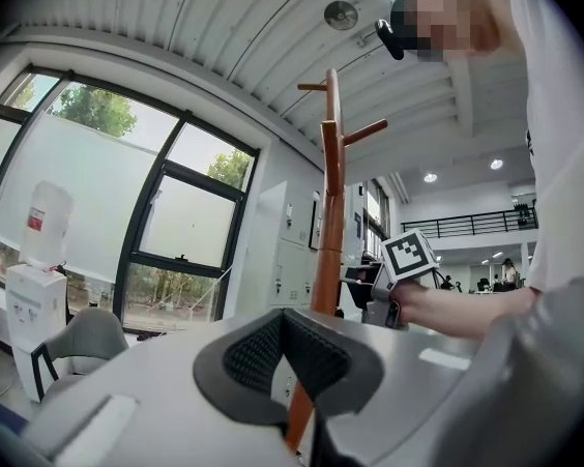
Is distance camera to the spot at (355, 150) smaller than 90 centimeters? No.
